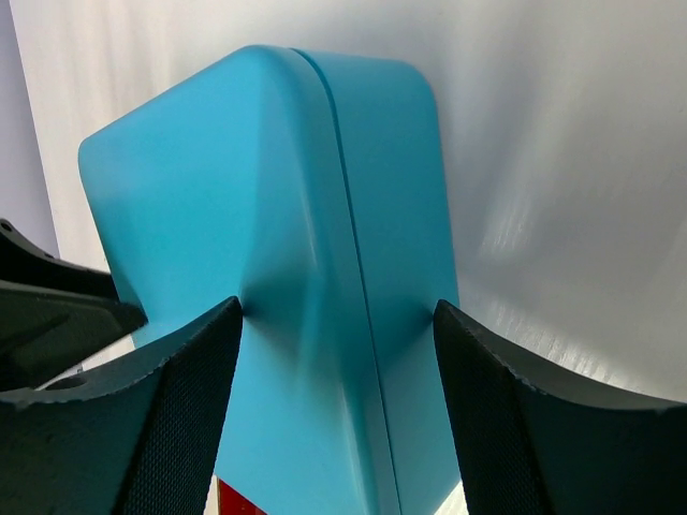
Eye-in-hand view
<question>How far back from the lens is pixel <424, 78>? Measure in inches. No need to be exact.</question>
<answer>6 inches.</answer>
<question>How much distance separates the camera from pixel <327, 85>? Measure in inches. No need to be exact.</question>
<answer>4 inches.</answer>
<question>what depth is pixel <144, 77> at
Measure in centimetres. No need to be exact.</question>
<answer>30 centimetres.</answer>
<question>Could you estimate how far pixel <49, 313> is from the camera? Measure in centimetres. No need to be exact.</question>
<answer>20 centimetres.</answer>
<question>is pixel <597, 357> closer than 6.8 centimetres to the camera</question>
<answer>No.</answer>
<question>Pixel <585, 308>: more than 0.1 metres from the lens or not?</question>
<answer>Yes.</answer>
